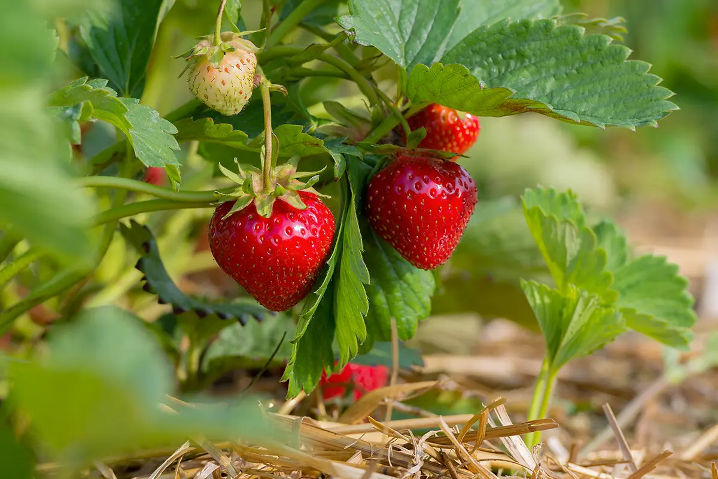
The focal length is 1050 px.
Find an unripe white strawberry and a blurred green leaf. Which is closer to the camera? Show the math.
Unripe white strawberry: pixel (222, 72), depth ≈ 28.0 cm
Blurred green leaf: pixel (114, 393), depth ≈ 19.1 cm
Comparison: 19.1 < 28.0
Closer: blurred green leaf
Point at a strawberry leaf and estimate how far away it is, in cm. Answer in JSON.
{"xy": [172, 289], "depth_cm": 33.6}
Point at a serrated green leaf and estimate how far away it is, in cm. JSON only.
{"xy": [545, 57], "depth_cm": 29.8}
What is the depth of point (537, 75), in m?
0.30
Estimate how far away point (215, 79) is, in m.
0.28
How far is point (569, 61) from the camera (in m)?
0.30
